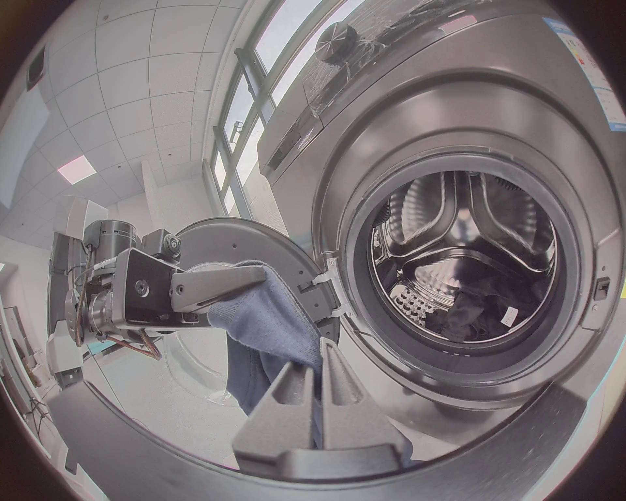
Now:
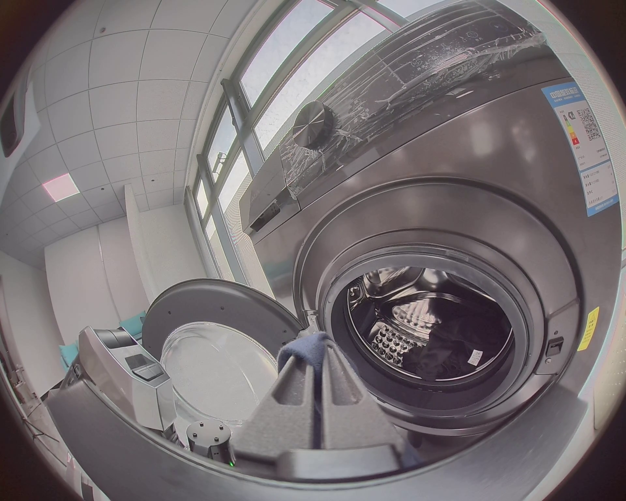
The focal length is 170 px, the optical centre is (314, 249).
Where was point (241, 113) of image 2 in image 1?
[257, 80]
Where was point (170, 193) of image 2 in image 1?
[187, 167]
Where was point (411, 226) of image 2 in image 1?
[447, 127]
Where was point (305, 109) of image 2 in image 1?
[327, 32]
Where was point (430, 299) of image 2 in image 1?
[457, 259]
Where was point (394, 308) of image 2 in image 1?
[417, 270]
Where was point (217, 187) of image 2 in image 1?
[235, 157]
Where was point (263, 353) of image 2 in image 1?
hidden
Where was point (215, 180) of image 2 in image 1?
[232, 150]
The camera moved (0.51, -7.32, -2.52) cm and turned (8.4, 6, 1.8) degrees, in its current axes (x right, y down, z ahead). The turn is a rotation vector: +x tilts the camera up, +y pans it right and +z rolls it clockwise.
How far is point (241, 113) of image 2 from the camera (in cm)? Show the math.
In image 1: (257, 80)
Lens distortion: too large to triangulate
Estimated depth ≈ 138.6 cm
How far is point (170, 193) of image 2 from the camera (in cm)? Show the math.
In image 1: (187, 167)
Lens distortion: too large to triangulate
Estimated depth ≈ 289.7 cm
